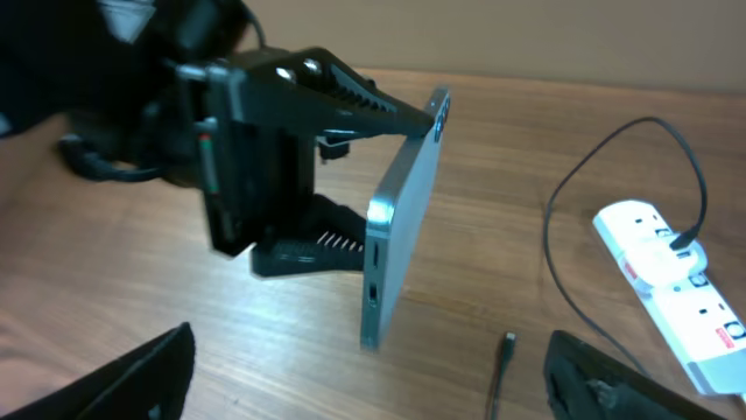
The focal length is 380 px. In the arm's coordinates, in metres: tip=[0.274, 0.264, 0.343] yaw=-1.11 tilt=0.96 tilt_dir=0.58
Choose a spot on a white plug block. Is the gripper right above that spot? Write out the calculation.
White plug block: pixel (701, 326)
Where the gripper would land: (425, 409)
Gap right in the image: about 0.276 m
Gap up in the image: about 0.073 m
Image right, in the arm's axes = (cos(yaw), sin(yaw)) = (cos(-1.11), sin(-1.11)) = (0.445, -0.896)
Image up, in the arm's axes = (-sin(yaw), cos(yaw)) = (0.896, 0.445)
Move = gap right * image right + gap up * image up = 0.276 * (0.445, -0.896) + 0.073 * (0.896, 0.445) = (0.188, -0.215) m
Goal = tip + move = (0.274, 0.264) + (0.188, -0.215) = (0.462, 0.049) m
Length of the move = sqrt(0.188^2 + (-0.215)^2) = 0.286 m
Lined up (within 0.02 m)? 0.286 >= 0.02, so no
